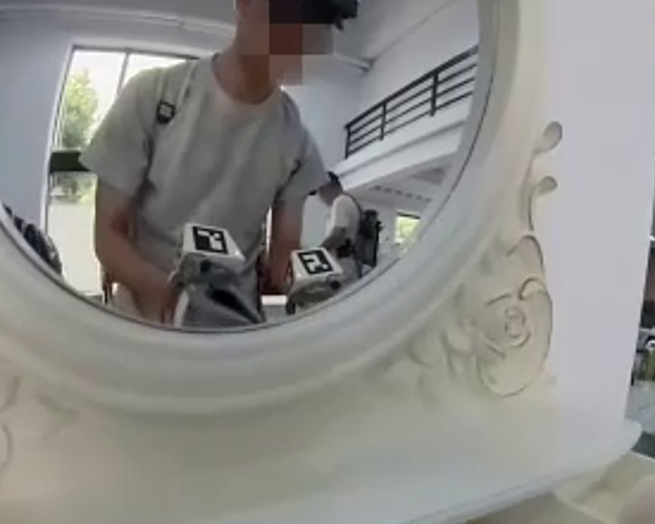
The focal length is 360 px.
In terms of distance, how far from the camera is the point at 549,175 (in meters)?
0.331

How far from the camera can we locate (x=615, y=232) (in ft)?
1.344

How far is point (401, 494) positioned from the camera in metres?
0.193

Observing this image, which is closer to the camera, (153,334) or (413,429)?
(153,334)

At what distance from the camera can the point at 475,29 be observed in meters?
0.338

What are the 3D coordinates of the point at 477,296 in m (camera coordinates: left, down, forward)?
(-0.130, 0.027, 0.304)

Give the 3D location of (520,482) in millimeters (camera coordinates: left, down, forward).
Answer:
(-119, 145, 184)

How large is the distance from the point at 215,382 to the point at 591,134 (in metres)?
0.481

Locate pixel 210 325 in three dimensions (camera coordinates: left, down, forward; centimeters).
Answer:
(8.1, 4.0, 26.2)

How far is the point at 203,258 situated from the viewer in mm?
267

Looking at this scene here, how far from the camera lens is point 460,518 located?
0.166 meters

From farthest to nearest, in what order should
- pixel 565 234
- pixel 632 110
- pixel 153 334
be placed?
pixel 632 110 > pixel 565 234 > pixel 153 334

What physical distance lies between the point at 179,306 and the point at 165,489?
121 millimetres

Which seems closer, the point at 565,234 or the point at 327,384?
the point at 327,384

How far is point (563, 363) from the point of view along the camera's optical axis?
1.171 ft

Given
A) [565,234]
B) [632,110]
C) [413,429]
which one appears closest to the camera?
[413,429]

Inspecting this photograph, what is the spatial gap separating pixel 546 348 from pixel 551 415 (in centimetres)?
7.6

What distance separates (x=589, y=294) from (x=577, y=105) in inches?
9.48

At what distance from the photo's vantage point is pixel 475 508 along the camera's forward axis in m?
0.170

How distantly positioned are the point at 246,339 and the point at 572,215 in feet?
1.194

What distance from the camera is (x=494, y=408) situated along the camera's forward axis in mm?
311

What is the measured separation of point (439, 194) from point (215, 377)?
0.230 meters
